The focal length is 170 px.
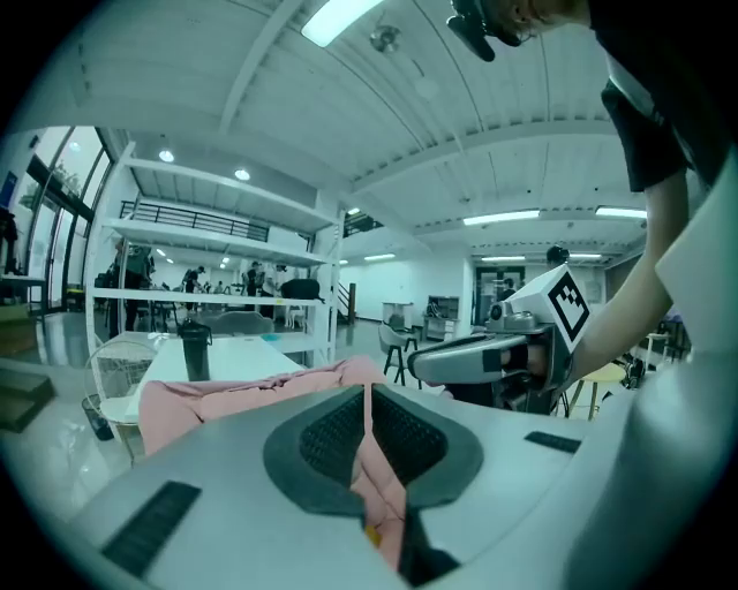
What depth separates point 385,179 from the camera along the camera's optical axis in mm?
2155

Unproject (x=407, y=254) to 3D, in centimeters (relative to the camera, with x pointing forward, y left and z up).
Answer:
(516.9, -116.4, 133.5)

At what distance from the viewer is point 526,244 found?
3933 millimetres

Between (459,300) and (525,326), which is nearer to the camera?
(525,326)

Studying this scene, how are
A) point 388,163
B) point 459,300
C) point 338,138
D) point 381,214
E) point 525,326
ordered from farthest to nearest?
point 459,300, point 381,214, point 388,163, point 338,138, point 525,326

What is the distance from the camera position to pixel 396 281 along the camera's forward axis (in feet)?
17.466

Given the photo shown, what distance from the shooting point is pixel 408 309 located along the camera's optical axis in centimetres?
490.4

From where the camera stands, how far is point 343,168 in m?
2.229

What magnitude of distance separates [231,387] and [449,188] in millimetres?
3329

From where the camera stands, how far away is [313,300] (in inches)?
63.22

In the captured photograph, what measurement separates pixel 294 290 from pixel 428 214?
319.6 cm

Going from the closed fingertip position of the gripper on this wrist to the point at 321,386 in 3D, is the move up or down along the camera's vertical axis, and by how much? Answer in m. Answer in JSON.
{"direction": "down", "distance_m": 0.194}

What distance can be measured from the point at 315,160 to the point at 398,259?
3.753 m

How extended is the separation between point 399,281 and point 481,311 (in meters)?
3.008

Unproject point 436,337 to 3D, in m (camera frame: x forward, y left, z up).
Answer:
(4.590, -1.850, -1.088)

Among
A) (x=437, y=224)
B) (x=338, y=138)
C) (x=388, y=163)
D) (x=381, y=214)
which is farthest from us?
(x=437, y=224)

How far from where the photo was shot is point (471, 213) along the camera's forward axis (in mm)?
3050

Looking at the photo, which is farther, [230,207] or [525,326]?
[230,207]

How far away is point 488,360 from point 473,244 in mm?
5751

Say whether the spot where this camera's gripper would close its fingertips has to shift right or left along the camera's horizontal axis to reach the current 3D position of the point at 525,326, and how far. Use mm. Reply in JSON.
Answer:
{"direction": "right", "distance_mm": 138}

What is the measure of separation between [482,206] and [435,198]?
90.5 centimetres

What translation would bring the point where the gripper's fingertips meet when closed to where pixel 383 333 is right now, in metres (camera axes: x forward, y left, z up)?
(1.869, -0.153, -0.360)

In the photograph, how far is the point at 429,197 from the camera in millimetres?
2782

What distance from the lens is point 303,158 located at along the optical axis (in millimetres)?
1906

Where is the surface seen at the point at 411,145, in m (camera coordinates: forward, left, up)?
(1.699, -0.506, 1.853)

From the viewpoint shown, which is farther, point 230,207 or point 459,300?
point 459,300

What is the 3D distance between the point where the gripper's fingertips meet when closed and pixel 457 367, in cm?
6.9
